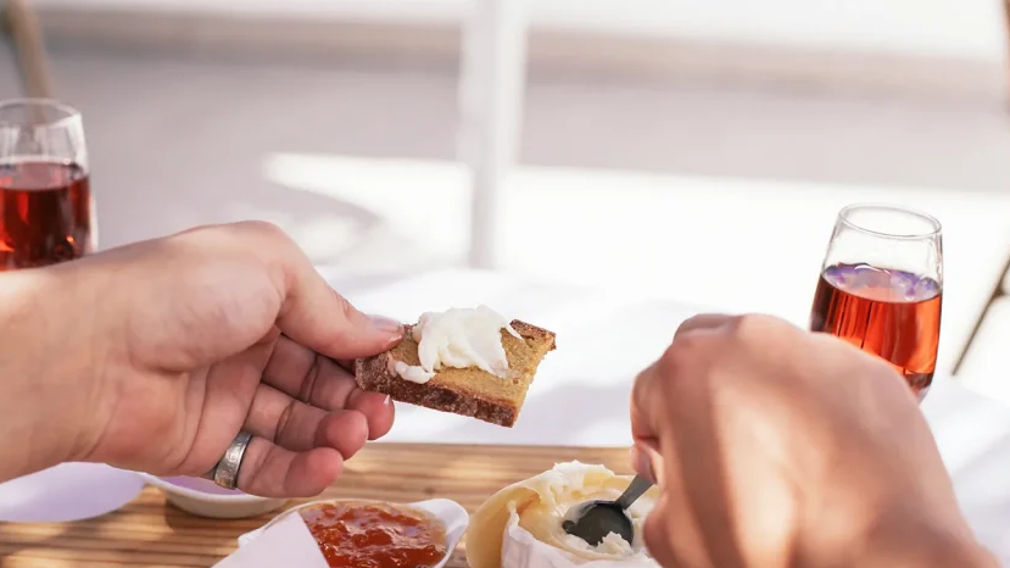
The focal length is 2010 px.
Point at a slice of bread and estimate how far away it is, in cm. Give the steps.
Location: (463, 380)
Edges: (358, 383), (537, 368)
Size in pixels = √((537 − 358)² + (383 − 368)²) = 180 px
Actual size ≈ 7.9 cm
Distance = focal length × actual size / size in pixels = 2010 × 7.9 / 180 = 88.2 cm
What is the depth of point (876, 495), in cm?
64.7
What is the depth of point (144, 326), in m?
0.81
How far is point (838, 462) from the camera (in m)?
0.66
